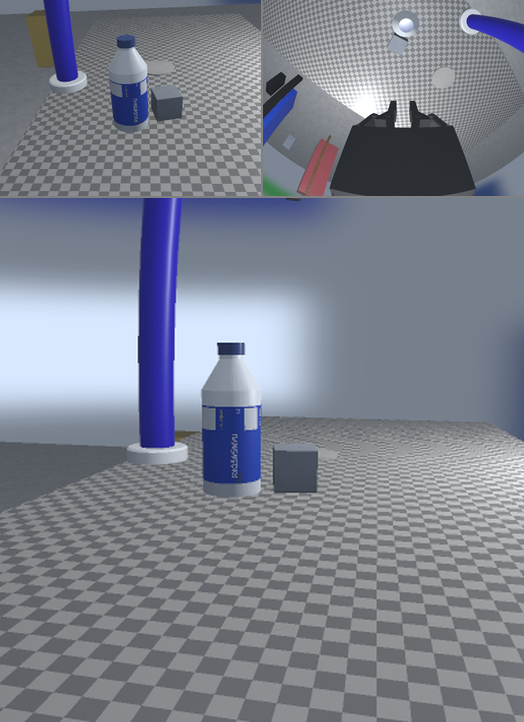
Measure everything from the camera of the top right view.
What advance is still needed to bring the fingertips level with the coaster seen at (443, 78)? Report lengths in mm. Return JSON.
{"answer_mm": 325}
how to center the jaws on the bottle seen at (405, 23)? left or right, up or down, how much
Report lengths in mm. Return JSON. Count right and down as positive.
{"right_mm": 5, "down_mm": -91}
lateral offset of the coaster seen at (443, 78) from the gripper fingers? Report lengths in mm. Return JSON. Count right as positive.
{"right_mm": 152}
The cube seen at (397, 44), relative to the gripper: left side or right side? Return JSON.
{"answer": "left"}
